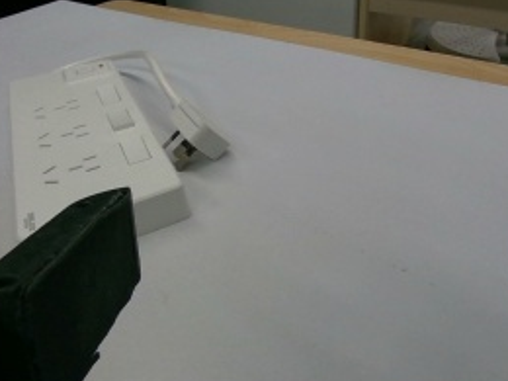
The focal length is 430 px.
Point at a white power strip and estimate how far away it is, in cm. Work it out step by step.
Location: (88, 151)
Edges: (14, 154), (160, 145)
Size in pixels = sqrt((160 - 14)^2 + (154 - 145)^2) = 146 px
Actual size ≈ 9.3 cm
Depth = focal length * actual size / size in pixels = 430 * 9.3 / 146 = 27.4 cm
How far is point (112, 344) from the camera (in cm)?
18.5
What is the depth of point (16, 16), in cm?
58.5
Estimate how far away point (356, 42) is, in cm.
51.7
